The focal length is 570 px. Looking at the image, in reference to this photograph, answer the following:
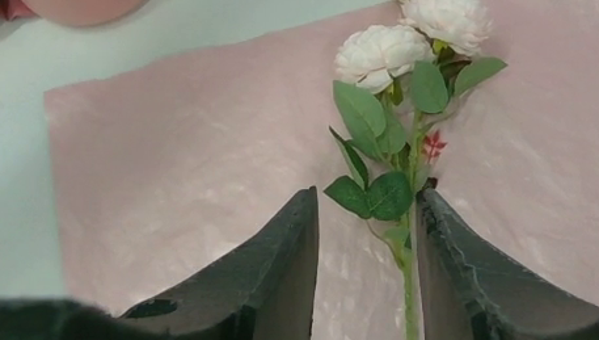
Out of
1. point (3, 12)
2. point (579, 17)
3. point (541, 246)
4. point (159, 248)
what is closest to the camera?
point (541, 246)

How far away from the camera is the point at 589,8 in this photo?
454 mm

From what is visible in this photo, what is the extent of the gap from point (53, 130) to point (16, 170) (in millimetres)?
38

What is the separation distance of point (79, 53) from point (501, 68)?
34.8 centimetres

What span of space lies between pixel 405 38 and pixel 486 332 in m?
0.367

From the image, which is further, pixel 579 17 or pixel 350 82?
pixel 579 17

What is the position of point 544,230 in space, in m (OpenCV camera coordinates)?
(0.177, 0.044, 0.391)

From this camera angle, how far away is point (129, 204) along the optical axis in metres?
0.432

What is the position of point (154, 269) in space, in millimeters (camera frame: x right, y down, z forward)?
(-98, 68, 411)

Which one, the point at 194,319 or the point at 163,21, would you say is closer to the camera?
the point at 194,319

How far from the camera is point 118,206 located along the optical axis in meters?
0.432

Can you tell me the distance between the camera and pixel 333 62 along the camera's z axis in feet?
1.524

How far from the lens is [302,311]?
0.386 feet

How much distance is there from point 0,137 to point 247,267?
17.05 inches

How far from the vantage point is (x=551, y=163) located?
0.411 m

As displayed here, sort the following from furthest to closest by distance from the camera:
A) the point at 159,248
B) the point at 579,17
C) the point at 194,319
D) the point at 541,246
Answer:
the point at 579,17
the point at 159,248
the point at 541,246
the point at 194,319

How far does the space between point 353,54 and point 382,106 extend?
4.4 cm

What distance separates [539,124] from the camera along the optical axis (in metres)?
0.423

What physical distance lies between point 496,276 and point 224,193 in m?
0.352

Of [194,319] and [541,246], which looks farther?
[541,246]

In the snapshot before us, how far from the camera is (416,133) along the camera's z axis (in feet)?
1.370

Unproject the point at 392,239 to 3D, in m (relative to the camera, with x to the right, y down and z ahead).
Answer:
(0.065, 0.048, 0.389)

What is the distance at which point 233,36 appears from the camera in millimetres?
484
